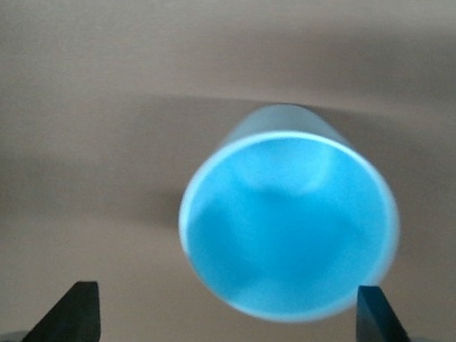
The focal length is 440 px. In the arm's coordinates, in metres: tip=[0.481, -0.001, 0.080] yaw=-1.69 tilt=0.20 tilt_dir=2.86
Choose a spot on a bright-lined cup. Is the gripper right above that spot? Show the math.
Bright-lined cup: at (289, 217)
Spot straight below the gripper: (231, 288)
Offset right in the picture ≈ 0.026 m
Offset up in the picture ≈ 0.004 m
Picture right, in the arm's axes = (cos(yaw), sin(yaw)) = (cos(-1.69), sin(-1.69)) = (-0.119, -0.993)
Picture up, in the arm's axes = (-sin(yaw), cos(yaw)) = (0.993, -0.119)
Move = offset right · picture right + offset up · picture up = 0.026 · (-0.119, -0.993) + 0.004 · (0.993, -0.119) = (0.001, -0.026) m
Target = tip + move = (0.481, -0.001) + (0.001, -0.026) = (0.482, -0.027) m
Distance to move = √(0.001² + (-0.026)²) = 0.026 m
Lined up (within 0.02 m)? 0.026 ≥ 0.02, so no
